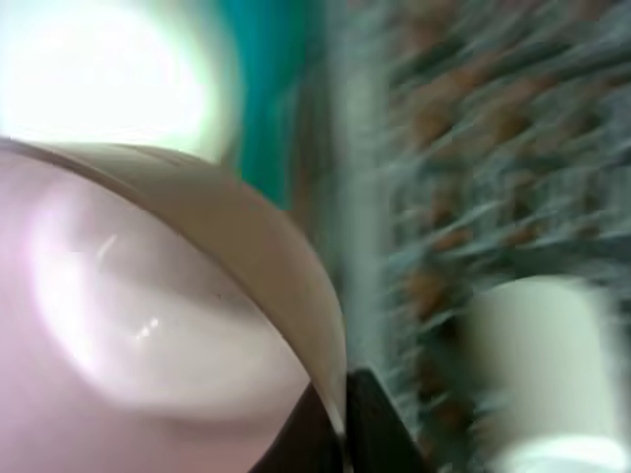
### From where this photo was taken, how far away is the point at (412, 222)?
0.254 m

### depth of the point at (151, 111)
0.233 m

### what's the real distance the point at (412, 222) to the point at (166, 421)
0.168 m

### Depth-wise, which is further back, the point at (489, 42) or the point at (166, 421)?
the point at (489, 42)

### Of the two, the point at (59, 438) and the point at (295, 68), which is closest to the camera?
the point at (59, 438)

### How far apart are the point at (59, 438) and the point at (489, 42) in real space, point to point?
0.279 m

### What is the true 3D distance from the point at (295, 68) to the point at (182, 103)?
0.063 m

